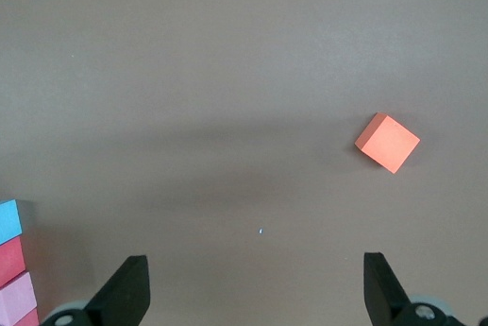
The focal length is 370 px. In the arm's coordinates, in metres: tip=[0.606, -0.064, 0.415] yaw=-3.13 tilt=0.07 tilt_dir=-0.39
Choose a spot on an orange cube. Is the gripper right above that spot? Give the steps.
Orange cube: at (386, 142)
Going straight down, the gripper lands at: (287, 141)
Error right in the picture ≈ 0.141 m
Error up in the picture ≈ 0.005 m
Picture right, in the arm's axes = (cos(yaw), sin(yaw)) = (cos(-3.13), sin(-3.13)) = (-1.000, -0.012)
Picture up, in the arm's axes = (-sin(yaw), cos(yaw)) = (0.012, -1.000)
Move = error right * picture right + error up * picture up = 0.141 * (-1.000, -0.012) + 0.005 * (0.012, -1.000) = (-0.141, -0.007) m
New position = tip + move = (0.606, -0.064) + (-0.141, -0.007) = (0.465, -0.071) m
Distance to move = sqrt((-0.141)^2 + (-0.007)^2) = 0.141 m
Lined up (within 0.02 m)? 0.141 >= 0.02, so no
